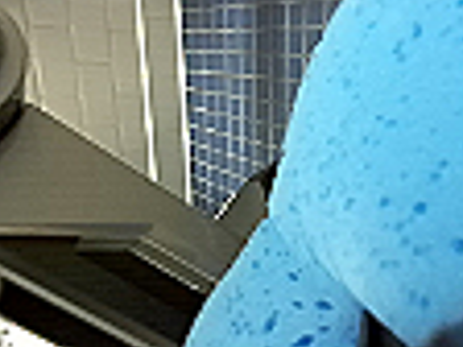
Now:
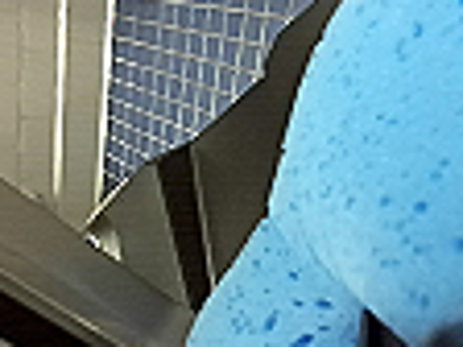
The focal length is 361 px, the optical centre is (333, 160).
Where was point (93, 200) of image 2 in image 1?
hidden
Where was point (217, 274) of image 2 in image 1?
hidden
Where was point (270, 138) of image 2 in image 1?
hidden
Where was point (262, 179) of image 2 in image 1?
hidden
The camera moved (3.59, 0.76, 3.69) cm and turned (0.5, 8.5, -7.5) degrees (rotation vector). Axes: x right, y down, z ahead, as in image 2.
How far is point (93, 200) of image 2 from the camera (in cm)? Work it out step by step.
Same point in image 1: hidden, so can't triangulate
Depth ≈ 104.8 cm
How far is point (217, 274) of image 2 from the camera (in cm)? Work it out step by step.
Same point in image 1: hidden, so can't triangulate
Depth ≈ 37.2 cm
